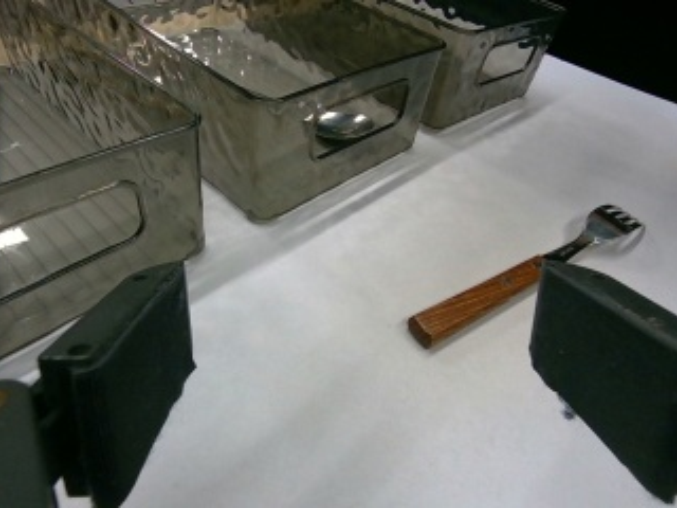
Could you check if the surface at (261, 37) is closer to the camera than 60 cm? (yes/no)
Yes.
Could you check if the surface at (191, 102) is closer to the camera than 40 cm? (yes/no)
Yes.
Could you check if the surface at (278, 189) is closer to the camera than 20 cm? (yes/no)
No.
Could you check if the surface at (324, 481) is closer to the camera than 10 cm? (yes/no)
No.
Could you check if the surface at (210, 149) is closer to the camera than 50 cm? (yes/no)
Yes.
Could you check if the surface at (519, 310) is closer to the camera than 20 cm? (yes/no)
No.
